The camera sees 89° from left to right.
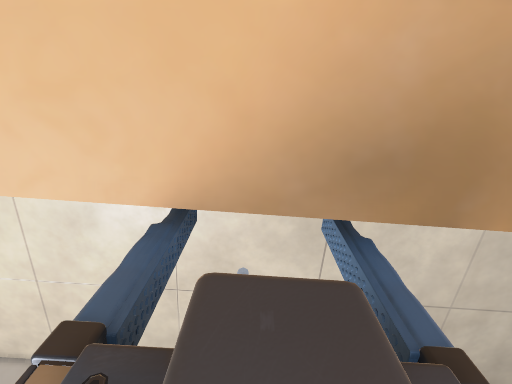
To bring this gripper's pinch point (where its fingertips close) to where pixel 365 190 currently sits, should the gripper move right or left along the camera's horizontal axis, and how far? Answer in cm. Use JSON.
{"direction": "right", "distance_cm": 3.9}

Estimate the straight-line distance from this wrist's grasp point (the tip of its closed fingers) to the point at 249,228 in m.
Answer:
0.855

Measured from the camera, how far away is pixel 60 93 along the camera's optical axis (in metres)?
0.089

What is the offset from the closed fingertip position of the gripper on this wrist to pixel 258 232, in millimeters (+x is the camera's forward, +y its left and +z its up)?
(851, -7, -144)

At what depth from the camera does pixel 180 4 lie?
0.079 m

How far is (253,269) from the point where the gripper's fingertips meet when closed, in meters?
0.965

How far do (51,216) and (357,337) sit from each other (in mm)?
1257

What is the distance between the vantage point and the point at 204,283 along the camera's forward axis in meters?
0.046

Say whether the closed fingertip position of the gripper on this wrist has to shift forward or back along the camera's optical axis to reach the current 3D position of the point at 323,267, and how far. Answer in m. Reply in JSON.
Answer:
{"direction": "forward", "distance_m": 0.907}

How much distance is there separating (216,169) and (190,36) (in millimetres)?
44

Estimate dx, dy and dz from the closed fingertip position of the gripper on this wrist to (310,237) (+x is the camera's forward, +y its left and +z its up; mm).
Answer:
(857, -212, -165)

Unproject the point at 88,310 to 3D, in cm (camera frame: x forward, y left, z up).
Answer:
(7.7, 4.9, -3.5)

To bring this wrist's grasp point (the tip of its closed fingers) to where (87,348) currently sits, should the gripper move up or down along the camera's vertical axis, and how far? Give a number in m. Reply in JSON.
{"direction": "down", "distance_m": 0.019}

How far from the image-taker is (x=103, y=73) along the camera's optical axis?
0.283 ft

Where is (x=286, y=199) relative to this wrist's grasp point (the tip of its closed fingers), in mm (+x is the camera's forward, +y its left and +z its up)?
(-66, -9, 11)

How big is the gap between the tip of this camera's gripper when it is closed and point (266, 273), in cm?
97.8

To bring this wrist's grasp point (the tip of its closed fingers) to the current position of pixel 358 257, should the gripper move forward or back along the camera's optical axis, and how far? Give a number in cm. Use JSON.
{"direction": "back", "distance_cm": 5.4}

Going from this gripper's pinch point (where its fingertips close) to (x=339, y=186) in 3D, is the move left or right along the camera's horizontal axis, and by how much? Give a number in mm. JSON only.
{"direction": "right", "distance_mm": 29}

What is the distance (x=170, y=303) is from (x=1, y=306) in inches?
30.04

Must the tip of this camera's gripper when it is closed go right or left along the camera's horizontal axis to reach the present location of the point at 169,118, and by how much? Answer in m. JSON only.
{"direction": "left", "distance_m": 0.033}
